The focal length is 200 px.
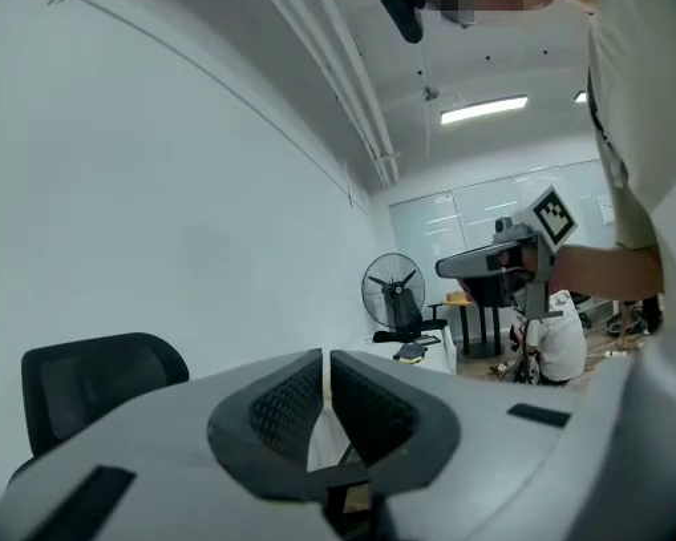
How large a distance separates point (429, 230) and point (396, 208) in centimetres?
68.3

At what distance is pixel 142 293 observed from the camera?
1.190ft

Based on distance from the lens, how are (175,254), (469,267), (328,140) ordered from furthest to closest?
(328,140)
(175,254)
(469,267)

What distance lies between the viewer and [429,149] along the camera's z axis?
9.935 feet

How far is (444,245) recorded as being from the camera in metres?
3.02

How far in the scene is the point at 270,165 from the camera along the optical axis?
930 mm

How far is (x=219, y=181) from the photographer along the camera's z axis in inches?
24.60

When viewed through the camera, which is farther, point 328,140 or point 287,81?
point 328,140

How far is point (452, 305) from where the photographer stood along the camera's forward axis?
7.514 ft

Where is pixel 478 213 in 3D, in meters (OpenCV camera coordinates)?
(2.280, -0.867, 2.794)

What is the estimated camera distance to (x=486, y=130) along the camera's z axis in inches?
103.11

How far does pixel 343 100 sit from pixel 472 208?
2622 mm

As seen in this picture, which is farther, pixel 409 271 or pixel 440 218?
pixel 440 218

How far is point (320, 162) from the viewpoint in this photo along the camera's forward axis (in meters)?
1.57

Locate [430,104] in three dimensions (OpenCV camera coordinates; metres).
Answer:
(1.438, -2.429, 2.263)

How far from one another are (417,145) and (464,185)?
110.4 centimetres

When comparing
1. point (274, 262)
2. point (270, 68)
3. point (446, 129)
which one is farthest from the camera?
point (446, 129)

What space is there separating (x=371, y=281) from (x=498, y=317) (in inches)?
64.08

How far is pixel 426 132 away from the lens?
2.38 meters

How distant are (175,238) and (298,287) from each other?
2.032ft

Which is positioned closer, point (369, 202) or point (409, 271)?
point (409, 271)

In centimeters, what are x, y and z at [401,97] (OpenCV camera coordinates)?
(96.1, -244.4, 220.7)

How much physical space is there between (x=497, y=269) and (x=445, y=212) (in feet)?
10.99
